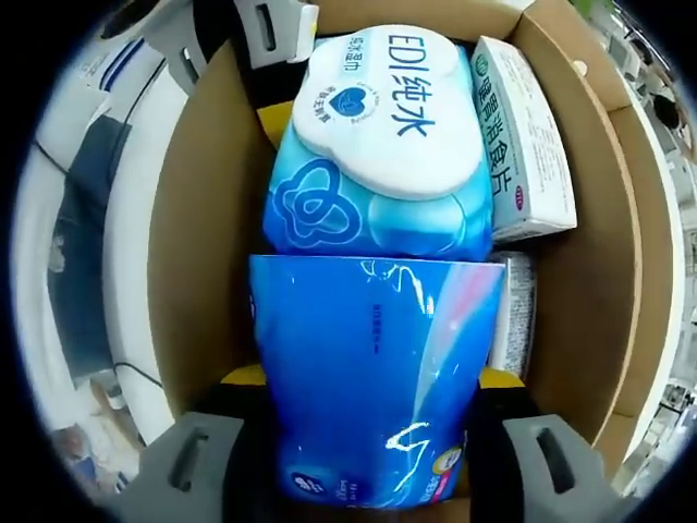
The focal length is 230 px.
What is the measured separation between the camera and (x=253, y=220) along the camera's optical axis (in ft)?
0.345

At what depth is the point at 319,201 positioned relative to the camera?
79 millimetres

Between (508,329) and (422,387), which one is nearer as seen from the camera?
(422,387)

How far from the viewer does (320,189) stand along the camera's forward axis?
0.258ft

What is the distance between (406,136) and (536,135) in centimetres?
5.7

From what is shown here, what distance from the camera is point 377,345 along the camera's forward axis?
2.75 inches

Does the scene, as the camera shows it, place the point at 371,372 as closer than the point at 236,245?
Yes

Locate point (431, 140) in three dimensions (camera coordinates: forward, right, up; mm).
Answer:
(68, 23, 43)

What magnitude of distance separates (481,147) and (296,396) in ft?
0.371

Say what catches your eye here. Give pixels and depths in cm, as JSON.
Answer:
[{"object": "open cardboard shoe box", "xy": [202, 218], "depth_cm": 6.8}, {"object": "glossy blue soft pack", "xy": [376, 371], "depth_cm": 6.9}, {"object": "white carton", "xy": [528, 142], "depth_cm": 6.3}]

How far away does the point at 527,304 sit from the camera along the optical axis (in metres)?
0.093

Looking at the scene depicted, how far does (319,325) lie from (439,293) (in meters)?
0.040

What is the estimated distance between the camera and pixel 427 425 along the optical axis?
0.225 feet

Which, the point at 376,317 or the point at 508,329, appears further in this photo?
the point at 508,329

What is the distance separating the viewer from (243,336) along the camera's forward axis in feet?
0.318

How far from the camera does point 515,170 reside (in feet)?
0.228

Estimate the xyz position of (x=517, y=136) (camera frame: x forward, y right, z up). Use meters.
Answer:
(0.065, 0.060, 0.051)

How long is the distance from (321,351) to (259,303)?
1.15 inches
